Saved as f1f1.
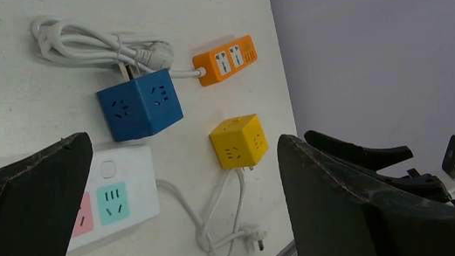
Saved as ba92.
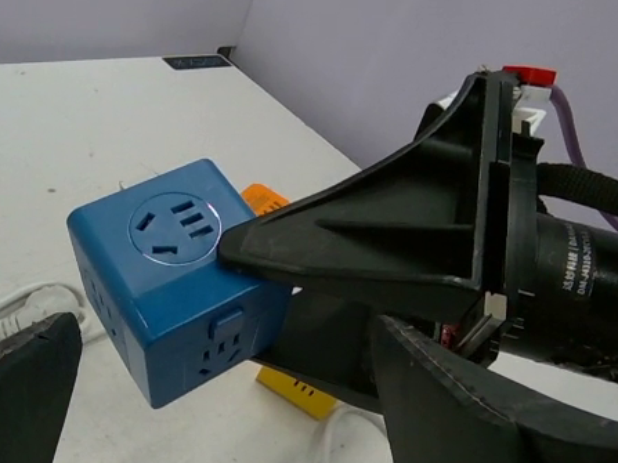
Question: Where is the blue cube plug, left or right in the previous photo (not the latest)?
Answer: left

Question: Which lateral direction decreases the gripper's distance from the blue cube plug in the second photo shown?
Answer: left

